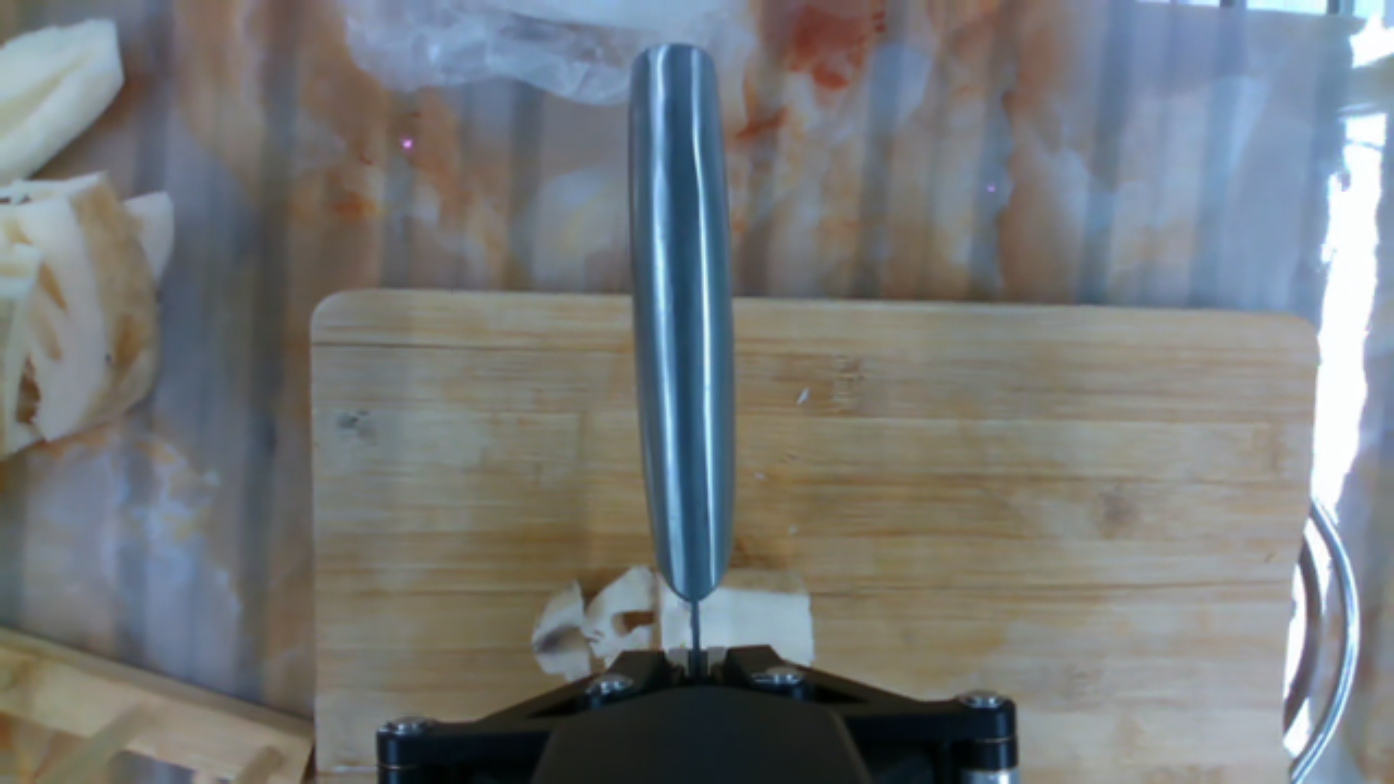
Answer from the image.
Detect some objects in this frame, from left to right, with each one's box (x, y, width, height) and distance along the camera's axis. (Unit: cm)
- white vegetable slice: [0, 20, 124, 165], 30.6 cm
- white vegetable slice: [0, 176, 159, 264], 29.1 cm
- white vegetable slice: [0, 233, 41, 222], 27.3 cm
- white vegetable slice: [0, 172, 105, 31], 28.4 cm
- white vegetable slice: [124, 192, 50, 93], 30.9 cm
- wooden cutting board: [311, 292, 1005, 492], 33.7 cm
- white vegetable slice: [531, 581, 61, 101], 31.1 cm
- white vegetable slice: [584, 566, 74, 100], 31.1 cm
- white vegetable slice: [660, 571, 155, 95], 30.4 cm
- round metal rim: [1289, 499, 72, 283], 36.3 cm

